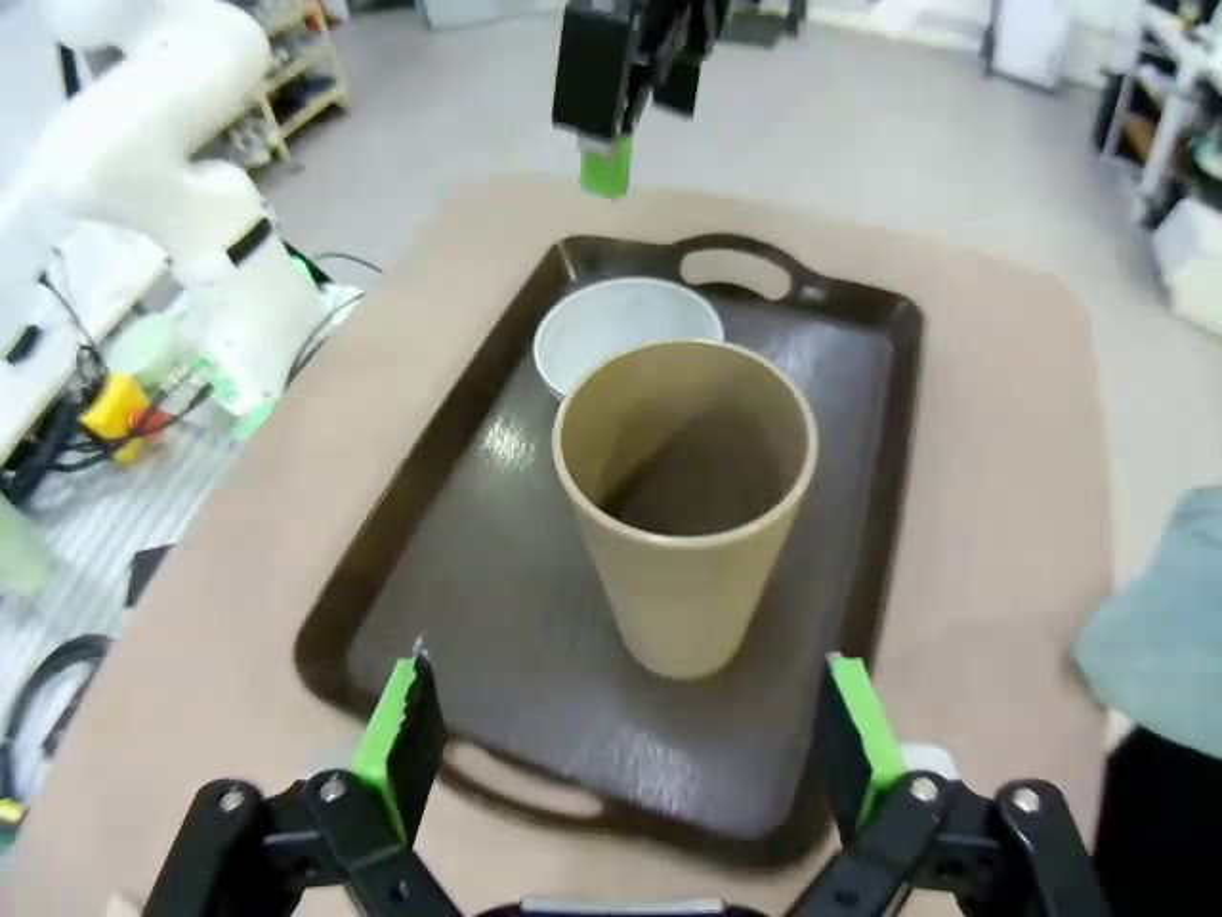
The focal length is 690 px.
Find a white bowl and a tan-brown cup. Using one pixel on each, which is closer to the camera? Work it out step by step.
White bowl: at (604, 319), depth ≈ 43.5 cm
Tan-brown cup: at (684, 444), depth ≈ 29.2 cm
Depths: 29.2 < 43.5
Closer to the camera: tan-brown cup
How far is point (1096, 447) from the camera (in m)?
0.398
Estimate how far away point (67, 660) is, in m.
0.515
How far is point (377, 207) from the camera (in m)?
2.277
